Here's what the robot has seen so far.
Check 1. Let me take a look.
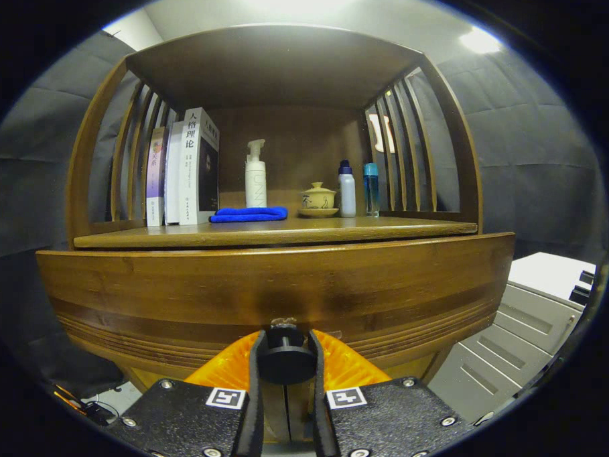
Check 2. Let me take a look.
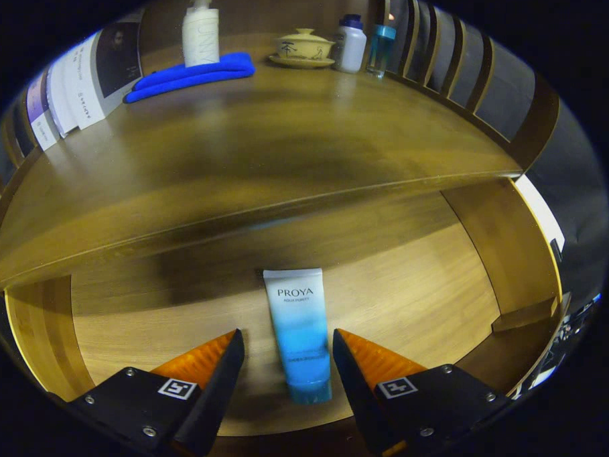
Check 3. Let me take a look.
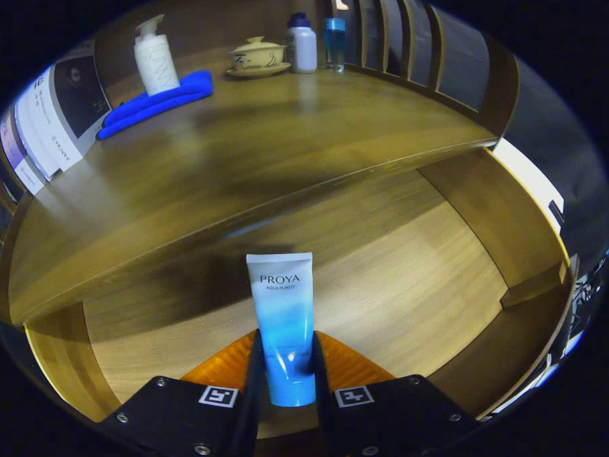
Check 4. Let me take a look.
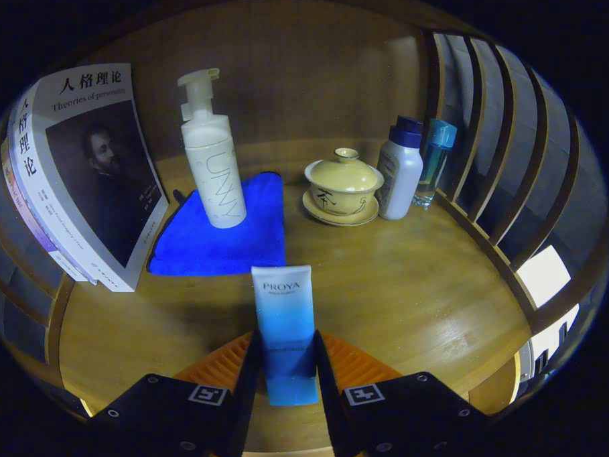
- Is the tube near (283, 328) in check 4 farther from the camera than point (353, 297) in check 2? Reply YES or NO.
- NO
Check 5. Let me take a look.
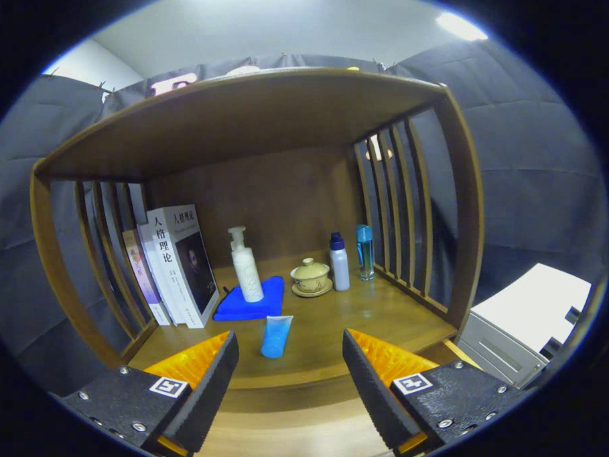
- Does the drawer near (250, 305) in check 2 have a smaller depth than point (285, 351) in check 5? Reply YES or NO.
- YES
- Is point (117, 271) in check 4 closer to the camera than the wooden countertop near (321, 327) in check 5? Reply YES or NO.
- YES
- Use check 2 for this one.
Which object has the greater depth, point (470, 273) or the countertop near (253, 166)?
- point (470, 273)
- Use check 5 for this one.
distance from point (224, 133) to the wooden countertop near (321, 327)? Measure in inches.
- 15.1 inches
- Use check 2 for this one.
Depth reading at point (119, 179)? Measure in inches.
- 2.8 inches
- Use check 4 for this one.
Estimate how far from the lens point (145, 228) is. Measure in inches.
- 7.9 inches
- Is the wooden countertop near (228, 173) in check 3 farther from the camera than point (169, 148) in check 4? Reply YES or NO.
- NO
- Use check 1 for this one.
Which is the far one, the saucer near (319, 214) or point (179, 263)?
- the saucer near (319, 214)
